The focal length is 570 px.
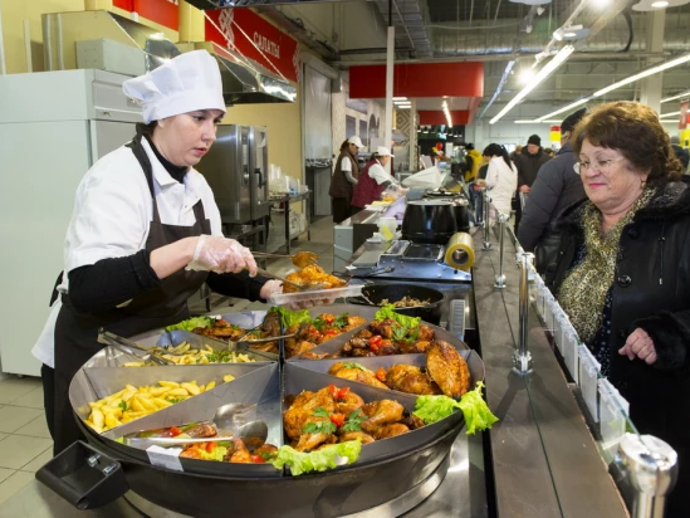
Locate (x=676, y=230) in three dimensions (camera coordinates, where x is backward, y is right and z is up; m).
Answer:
(-1.84, 1.09, 0.09)

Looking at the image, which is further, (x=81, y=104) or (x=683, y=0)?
(x=683, y=0)

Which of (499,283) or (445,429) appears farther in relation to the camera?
(499,283)

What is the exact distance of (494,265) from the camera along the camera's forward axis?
117 inches

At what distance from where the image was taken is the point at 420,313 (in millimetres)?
2094

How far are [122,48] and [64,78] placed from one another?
0.59 meters

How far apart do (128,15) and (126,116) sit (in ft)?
6.56

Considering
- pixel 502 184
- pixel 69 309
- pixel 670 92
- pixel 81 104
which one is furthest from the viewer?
pixel 670 92

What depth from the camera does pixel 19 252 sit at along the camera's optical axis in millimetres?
4385

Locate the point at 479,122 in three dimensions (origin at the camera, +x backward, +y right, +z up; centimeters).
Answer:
(-3905, 929, 941)

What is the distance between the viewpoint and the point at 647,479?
61cm

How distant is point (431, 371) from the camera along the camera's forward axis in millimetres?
1403

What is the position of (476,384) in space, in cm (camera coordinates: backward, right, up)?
(-133, 31, -29)

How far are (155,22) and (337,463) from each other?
622 cm

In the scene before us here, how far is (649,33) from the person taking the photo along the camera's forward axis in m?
13.3

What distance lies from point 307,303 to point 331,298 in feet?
0.29

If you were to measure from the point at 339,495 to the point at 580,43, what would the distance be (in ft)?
34.3

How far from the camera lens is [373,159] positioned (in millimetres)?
8826

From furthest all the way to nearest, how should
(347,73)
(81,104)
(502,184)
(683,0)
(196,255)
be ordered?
(347,73)
(502,184)
(683,0)
(81,104)
(196,255)

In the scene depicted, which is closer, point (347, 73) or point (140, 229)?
point (140, 229)

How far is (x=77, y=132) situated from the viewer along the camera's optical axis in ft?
13.5

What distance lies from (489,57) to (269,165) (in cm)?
683

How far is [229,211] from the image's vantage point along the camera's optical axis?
6.95 meters
